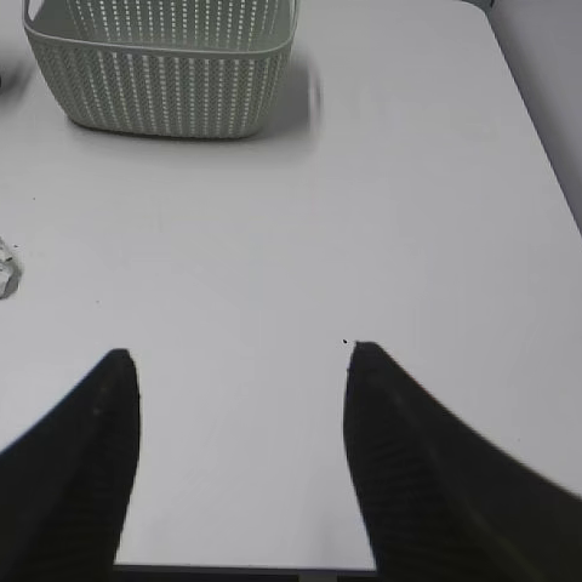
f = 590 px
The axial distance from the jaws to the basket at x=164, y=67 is 13.8 inches.
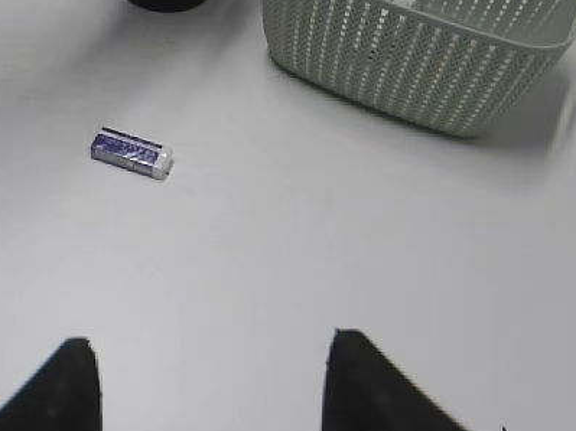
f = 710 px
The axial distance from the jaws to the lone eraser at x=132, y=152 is 12.6 inches.
